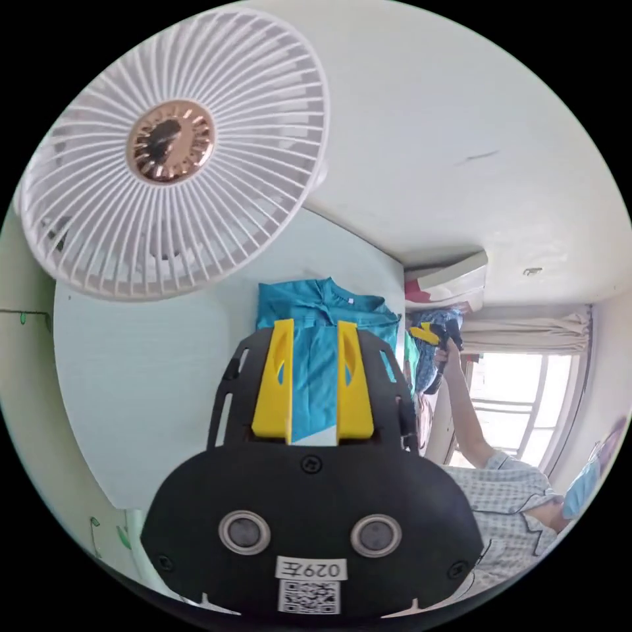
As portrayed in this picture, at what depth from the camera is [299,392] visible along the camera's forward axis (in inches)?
14.53

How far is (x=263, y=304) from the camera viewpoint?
316 millimetres
